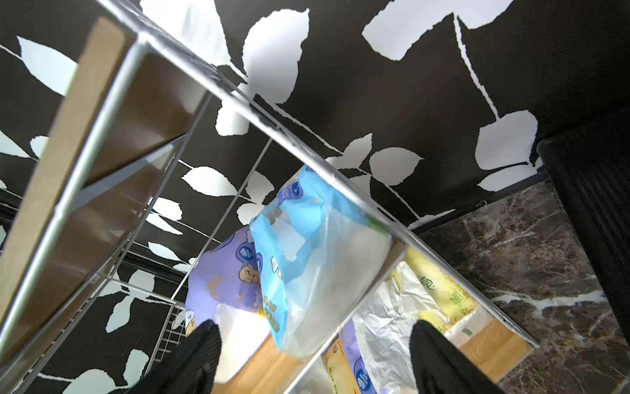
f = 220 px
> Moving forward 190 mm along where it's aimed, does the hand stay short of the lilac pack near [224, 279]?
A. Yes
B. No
B
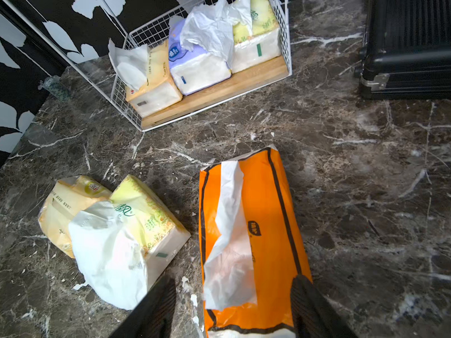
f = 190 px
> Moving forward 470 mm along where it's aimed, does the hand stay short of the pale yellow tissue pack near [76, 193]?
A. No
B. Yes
A
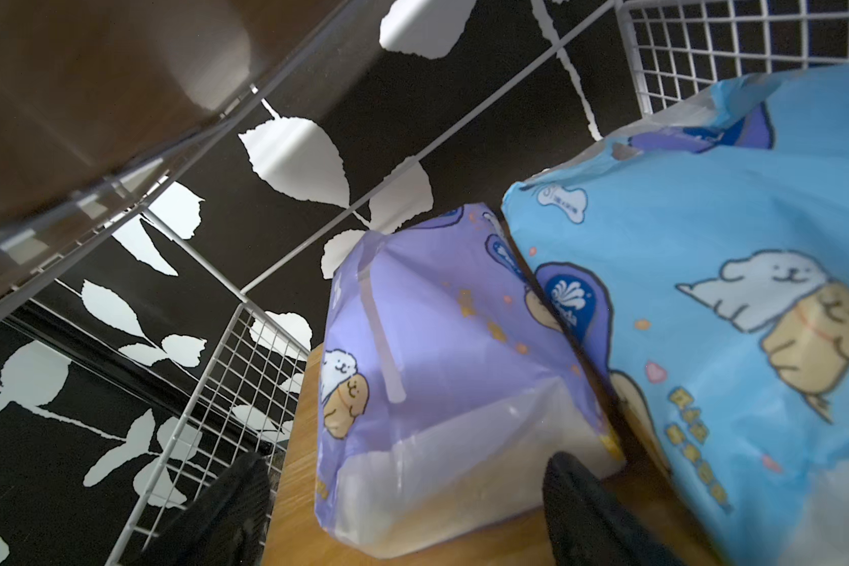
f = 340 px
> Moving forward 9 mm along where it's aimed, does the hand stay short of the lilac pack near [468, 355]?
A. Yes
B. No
A
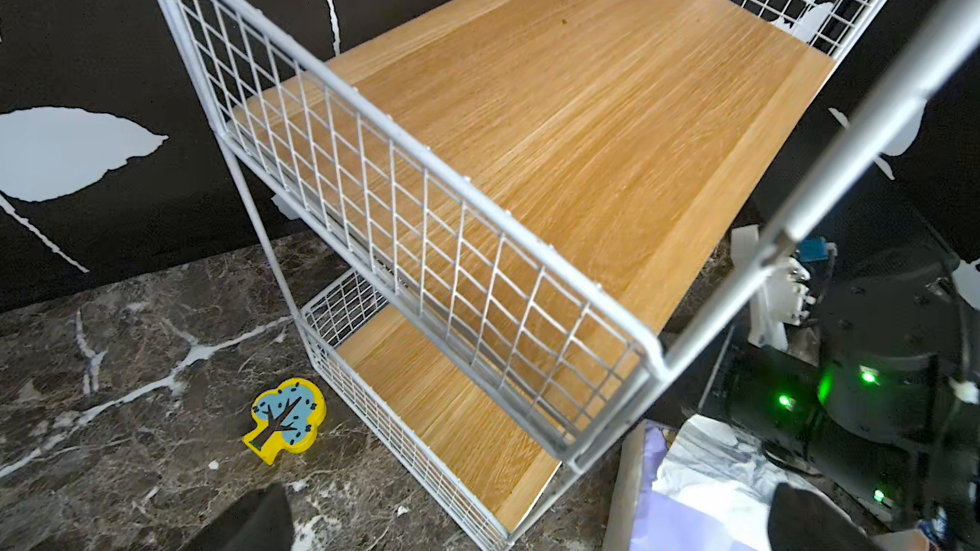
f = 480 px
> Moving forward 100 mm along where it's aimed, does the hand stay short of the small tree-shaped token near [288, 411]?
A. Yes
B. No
A
